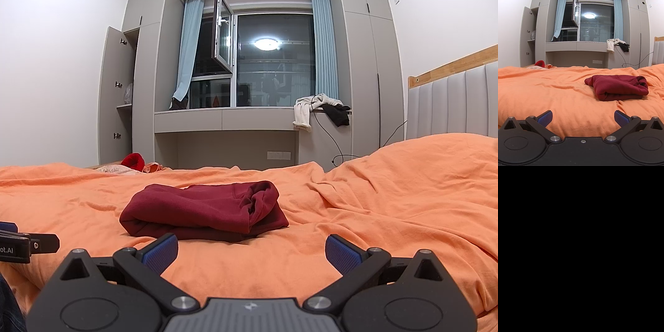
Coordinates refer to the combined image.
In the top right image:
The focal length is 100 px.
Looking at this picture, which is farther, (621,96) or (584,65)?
(584,65)

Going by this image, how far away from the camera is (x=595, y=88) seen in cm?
31.9

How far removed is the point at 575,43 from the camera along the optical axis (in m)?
1.889

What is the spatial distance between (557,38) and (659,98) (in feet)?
7.307

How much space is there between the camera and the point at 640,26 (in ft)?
5.299

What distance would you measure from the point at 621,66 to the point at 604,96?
6.045ft

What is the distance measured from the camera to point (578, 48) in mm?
1916

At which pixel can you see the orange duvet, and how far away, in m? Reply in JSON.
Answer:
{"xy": [544, 92], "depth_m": 0.302}

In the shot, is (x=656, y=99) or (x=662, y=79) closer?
(x=656, y=99)

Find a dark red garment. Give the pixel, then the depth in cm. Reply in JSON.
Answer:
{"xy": [617, 86], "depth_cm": 28.3}

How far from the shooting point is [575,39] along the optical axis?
2.571 m

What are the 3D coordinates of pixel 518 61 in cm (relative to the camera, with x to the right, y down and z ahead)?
(-140.8, -49.9, 179.2)

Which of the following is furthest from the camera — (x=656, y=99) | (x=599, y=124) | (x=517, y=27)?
(x=517, y=27)

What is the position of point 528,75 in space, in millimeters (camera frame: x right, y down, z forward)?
(-370, -59, 601)

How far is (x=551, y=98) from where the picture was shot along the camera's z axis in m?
0.271

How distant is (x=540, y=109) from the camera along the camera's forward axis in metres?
0.207

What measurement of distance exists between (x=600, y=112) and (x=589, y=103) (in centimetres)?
5.1

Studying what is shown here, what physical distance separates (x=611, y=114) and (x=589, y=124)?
61mm

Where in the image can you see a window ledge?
(577, 46)

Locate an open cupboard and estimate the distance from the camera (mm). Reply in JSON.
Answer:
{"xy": [530, 38], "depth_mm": 2014}

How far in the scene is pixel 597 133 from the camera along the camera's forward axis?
0.178 m
